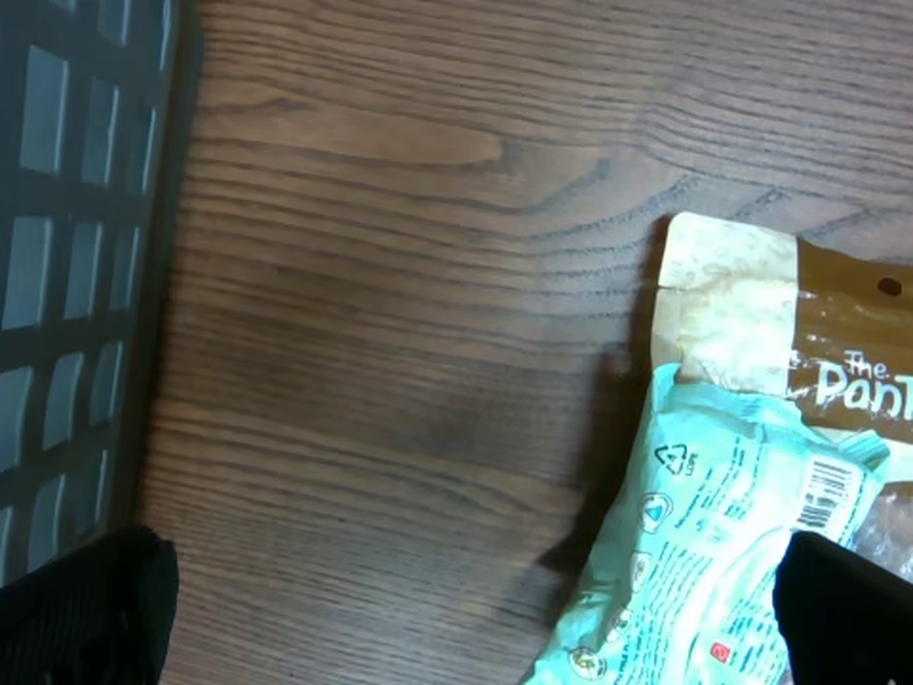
Of the two sideways gaps around the teal packet located at (740, 478), is the gap to the left border the larger one? yes
Pulling the teal packet located at (740, 478) toward the side edge of the photo it's closest to: right or left? right
Would shifting the gripper slightly leftward, as seen by the camera, bring it nearer to the PanTree pouch located at (910, 352)? no
